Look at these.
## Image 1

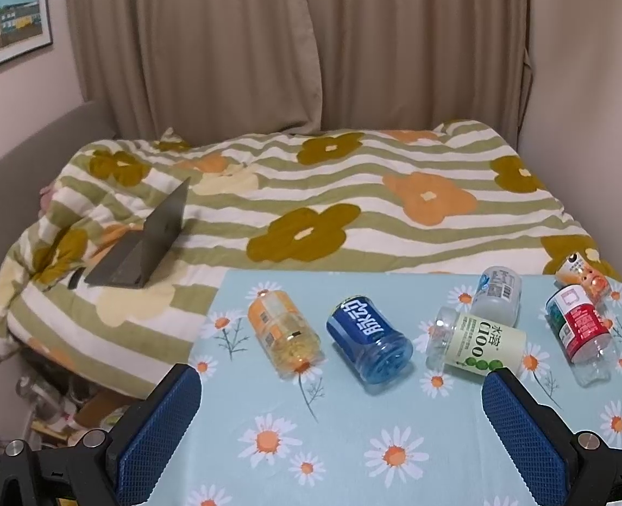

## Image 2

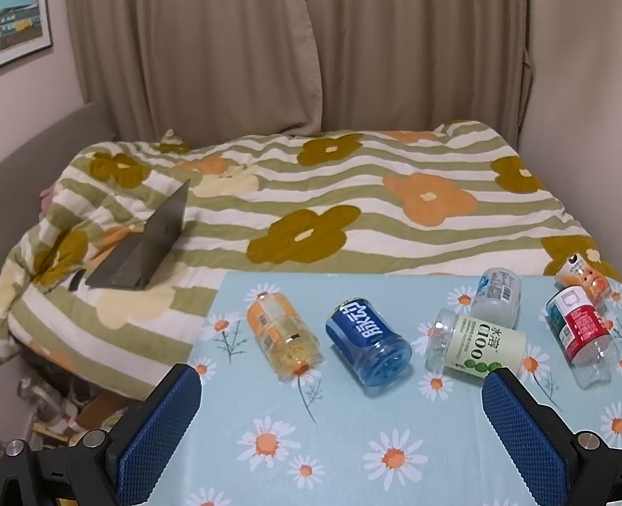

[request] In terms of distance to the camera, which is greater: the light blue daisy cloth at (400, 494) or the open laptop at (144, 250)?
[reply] The open laptop.
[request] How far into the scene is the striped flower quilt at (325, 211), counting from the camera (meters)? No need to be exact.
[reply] About 0.95 m.
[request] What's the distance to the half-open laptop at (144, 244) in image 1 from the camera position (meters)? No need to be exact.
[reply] About 0.75 m.
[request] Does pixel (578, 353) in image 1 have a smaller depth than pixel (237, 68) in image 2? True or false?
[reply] True.
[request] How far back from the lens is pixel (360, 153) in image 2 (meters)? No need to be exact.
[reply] About 1.15 m.
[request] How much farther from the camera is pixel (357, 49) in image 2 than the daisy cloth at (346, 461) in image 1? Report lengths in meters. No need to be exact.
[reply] 1.01 m.
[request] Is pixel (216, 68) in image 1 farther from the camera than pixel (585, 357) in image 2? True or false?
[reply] True.
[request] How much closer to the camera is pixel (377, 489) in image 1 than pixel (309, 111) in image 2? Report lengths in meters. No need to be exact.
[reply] 1.14 m.
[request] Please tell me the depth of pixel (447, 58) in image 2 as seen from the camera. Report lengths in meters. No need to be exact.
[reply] About 1.29 m.
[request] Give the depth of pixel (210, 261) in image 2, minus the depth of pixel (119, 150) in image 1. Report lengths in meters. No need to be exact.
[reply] -0.34 m.
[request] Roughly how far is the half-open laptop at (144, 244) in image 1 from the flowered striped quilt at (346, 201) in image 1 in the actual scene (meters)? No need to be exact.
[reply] About 0.55 m.
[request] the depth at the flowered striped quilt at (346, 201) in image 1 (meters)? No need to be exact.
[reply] About 0.94 m.
